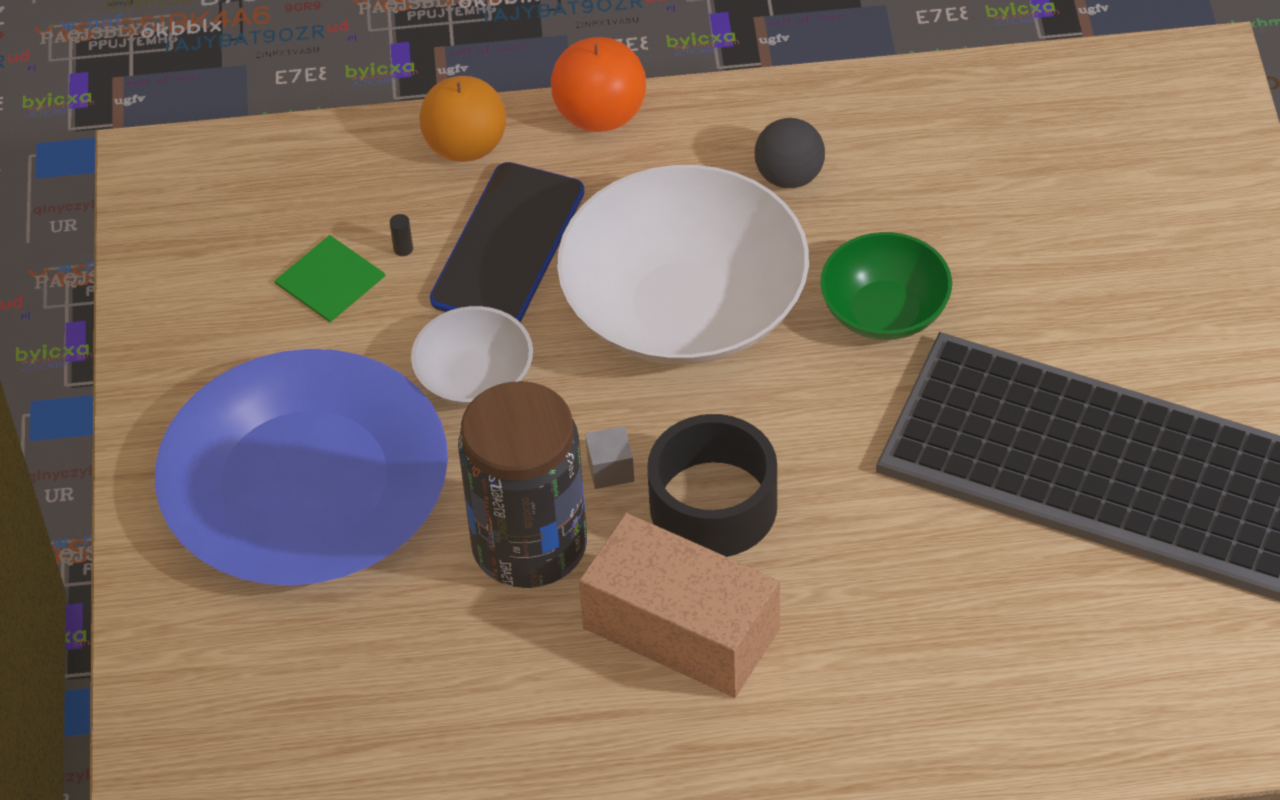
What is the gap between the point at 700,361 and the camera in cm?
236.4

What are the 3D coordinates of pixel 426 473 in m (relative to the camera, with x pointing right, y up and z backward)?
(-0.152, -0.052, -2.342)

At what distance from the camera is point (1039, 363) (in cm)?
238.5

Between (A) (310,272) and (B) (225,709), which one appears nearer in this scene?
(B) (225,709)

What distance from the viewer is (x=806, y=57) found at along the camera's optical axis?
3.470 metres

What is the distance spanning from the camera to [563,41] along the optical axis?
3.496 m

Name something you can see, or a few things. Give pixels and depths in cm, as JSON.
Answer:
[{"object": "box", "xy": [680, 604], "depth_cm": 221.3}]

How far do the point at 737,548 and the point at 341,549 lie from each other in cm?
27.8

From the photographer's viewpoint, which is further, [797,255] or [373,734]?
[797,255]

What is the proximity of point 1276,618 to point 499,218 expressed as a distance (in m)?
0.659

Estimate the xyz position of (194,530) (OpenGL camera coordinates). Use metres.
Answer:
(-0.314, -0.092, -2.319)

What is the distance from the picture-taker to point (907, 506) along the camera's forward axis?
2.329 m

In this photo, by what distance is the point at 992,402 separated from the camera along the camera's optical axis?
7.747ft

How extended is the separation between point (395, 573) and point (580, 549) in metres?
0.132

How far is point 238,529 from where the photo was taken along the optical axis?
233.1cm

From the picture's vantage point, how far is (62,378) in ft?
10.637

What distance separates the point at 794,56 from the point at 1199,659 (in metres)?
1.360
